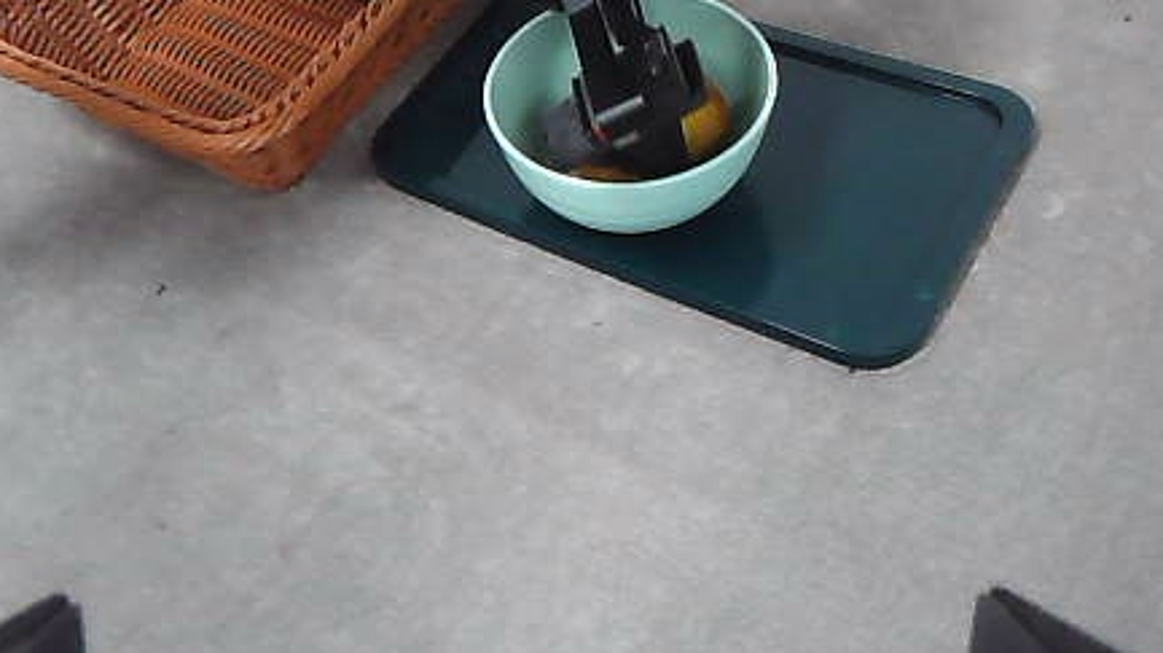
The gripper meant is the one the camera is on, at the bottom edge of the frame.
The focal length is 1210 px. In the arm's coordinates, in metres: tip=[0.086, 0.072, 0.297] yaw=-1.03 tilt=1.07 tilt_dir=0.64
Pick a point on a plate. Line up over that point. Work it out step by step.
Plate: at (882, 210)
Spot straight below the gripper: below the image
Offset right in the image ≈ 0.104 m
Offset up in the image ≈ 0.311 m
Image right, in the arm's axes = (cos(yaw), sin(yaw)) = (cos(-1.03), sin(-1.03)) = (0.515, -0.857)
Image up, in the arm's axes = (-sin(yaw), cos(yaw)) = (0.857, 0.515)
Move = offset right · image right + offset up · image up = 0.104 · (0.515, -0.857) + 0.311 · (0.857, 0.515) = (0.320, 0.071) m
Goal = tip + move = (0.086, 0.072) + (0.320, 0.071) = (0.406, 0.143) m
Length of the move = √(0.320² + 0.071²) = 0.328 m
Lined up before moving (within 0.02 m)? 0.328 ≥ 0.02, so no
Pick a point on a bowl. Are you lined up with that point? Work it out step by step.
Bowl: at (517, 116)
Spot straight below the gripper: below the image
Offset right in the image ≈ -0.045 m
Offset up in the image ≈ 0.345 m
Image right, in the arm's axes = (cos(yaw), sin(yaw)) = (cos(-1.03), sin(-1.03)) = (0.515, -0.857)
Image up, in the arm's axes = (-sin(yaw), cos(yaw)) = (0.857, 0.515)
Move = offset right · image right + offset up · image up = -0.045 · (0.515, -0.857) + 0.345 · (0.857, 0.515) = (0.272, 0.216) m
Goal = tip + move = (0.086, 0.072) + (0.272, 0.216) = (0.358, 0.288) m
Length of the move = √(0.272² + 0.216²) = 0.347 m
Lined up (within 0.02 m)? 0.347 ≥ 0.02, so no
